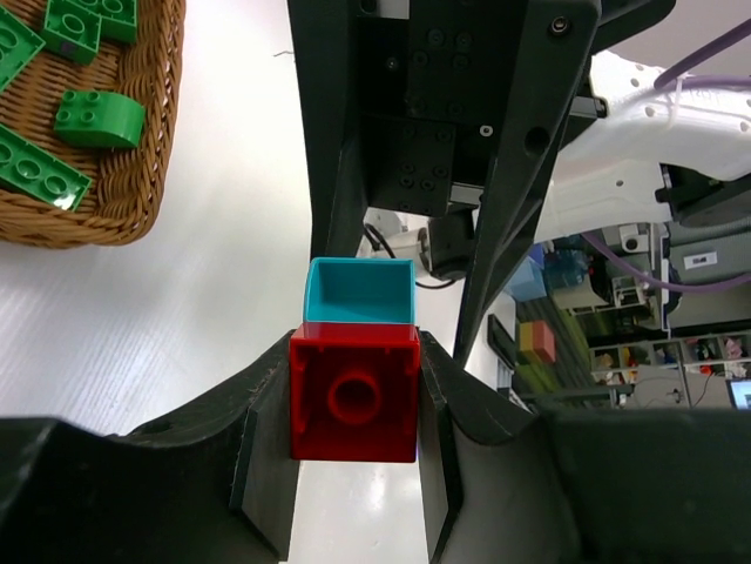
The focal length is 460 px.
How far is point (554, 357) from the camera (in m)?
2.88
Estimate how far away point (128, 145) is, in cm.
31.6
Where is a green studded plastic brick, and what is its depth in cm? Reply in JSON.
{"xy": [100, 120], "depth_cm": 30.3}
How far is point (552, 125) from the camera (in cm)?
15.2
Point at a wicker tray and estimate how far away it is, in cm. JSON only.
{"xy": [115, 214], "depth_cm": 30.4}
